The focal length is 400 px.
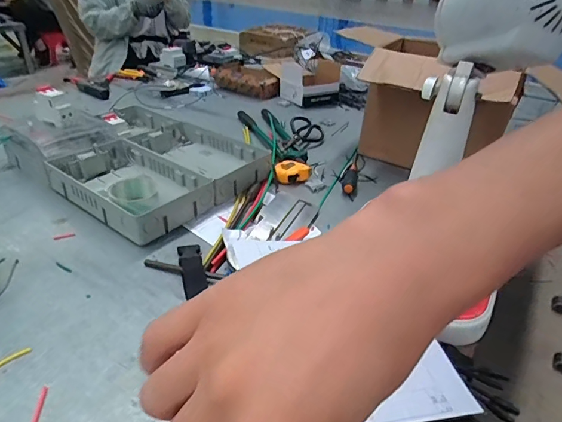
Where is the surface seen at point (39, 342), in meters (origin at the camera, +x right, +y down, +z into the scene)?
(-0.310, 0.169, 0.510)

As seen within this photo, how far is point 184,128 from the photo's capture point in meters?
1.024

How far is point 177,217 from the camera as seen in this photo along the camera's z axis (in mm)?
715

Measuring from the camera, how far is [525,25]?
0.396m

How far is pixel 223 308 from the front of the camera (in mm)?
179

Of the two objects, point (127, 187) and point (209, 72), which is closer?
point (127, 187)

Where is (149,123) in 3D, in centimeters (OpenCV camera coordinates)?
(-36.3, -24.0, 109.4)

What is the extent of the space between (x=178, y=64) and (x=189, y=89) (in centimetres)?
27.3

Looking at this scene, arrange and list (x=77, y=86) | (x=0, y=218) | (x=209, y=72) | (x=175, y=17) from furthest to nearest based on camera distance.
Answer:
(x=175, y=17)
(x=209, y=72)
(x=77, y=86)
(x=0, y=218)

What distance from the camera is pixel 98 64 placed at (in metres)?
1.839

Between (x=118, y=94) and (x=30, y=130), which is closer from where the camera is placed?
(x=30, y=130)

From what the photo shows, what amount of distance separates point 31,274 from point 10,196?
254 millimetres

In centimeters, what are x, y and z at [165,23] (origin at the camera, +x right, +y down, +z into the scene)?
(-52.5, -84.9, 180.5)

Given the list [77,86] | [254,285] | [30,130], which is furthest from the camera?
[77,86]

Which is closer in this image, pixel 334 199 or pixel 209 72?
pixel 334 199

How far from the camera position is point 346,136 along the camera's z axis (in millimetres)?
1134

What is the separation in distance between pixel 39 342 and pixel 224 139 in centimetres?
58.6

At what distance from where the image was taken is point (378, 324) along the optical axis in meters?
0.158

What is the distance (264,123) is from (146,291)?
72.2cm

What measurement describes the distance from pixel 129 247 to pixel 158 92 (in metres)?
0.825

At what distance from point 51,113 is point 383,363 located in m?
0.930

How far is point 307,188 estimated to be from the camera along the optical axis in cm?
87.5

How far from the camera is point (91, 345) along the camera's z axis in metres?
0.509
